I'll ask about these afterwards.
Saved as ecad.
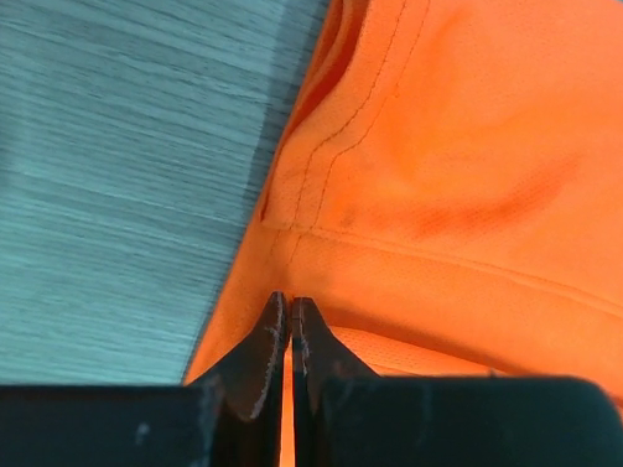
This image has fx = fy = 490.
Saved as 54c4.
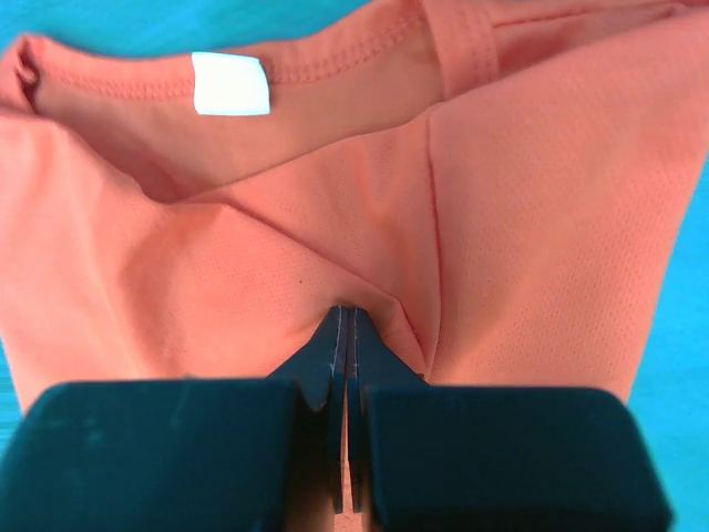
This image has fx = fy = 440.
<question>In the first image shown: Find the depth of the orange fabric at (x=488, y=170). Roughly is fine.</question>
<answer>~16 centimeters</answer>
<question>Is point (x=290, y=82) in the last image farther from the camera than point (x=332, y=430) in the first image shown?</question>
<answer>yes</answer>
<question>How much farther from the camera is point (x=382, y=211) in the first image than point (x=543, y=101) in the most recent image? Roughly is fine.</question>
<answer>5 centimeters</answer>
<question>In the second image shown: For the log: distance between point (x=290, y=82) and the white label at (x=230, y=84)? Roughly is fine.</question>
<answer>~2 centimeters</answer>
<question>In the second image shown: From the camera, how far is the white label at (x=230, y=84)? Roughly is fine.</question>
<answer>~13 centimeters</answer>
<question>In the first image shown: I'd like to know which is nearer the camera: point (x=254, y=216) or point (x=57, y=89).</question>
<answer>point (x=57, y=89)</answer>
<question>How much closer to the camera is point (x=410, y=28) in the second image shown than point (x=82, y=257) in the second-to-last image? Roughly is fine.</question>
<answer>2 centimeters</answer>
